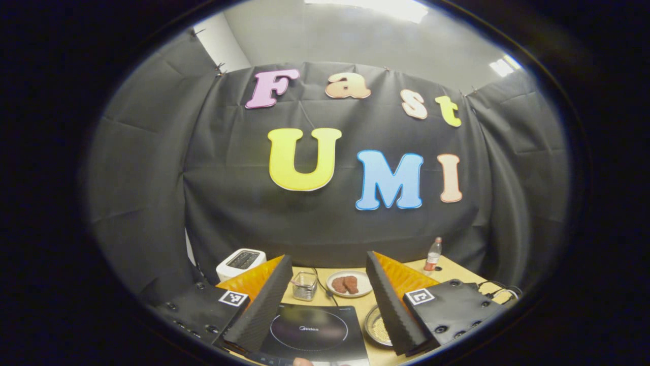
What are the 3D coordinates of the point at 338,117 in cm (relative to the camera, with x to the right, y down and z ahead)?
(6.7, -40.0, 76.4)

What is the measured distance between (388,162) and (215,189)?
913mm

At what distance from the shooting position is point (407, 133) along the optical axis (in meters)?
0.762

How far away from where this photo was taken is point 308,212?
0.754m

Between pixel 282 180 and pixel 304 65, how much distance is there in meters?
0.871

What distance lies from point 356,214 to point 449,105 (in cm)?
111.0

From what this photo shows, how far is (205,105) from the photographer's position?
2.280 feet

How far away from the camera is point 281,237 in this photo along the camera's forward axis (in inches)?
29.76

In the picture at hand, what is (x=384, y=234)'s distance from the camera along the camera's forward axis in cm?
76.5

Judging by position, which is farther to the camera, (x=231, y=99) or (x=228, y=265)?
(x=231, y=99)

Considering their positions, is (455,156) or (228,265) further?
(455,156)

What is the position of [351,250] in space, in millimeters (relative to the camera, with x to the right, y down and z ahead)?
(133, 381, 768)

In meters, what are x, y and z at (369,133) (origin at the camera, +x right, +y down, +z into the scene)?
(0.223, -0.300, 0.761)

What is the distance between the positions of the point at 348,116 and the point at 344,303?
0.971 meters

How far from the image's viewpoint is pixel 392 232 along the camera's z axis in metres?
0.765

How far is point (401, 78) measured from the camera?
0.790m

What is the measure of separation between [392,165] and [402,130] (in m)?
0.237

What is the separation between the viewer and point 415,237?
0.766 metres

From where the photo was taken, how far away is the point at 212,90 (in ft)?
2.311

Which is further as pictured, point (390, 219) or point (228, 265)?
point (390, 219)

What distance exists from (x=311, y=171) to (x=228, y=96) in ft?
2.547
